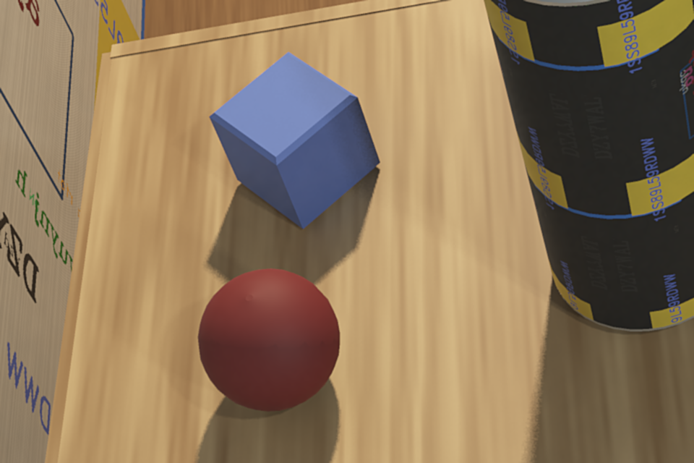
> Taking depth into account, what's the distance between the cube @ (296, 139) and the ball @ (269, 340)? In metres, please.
0.074 m
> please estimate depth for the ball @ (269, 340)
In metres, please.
0.465 m
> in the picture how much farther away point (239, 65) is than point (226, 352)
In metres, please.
0.119 m
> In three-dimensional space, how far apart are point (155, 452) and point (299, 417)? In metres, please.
0.043 m
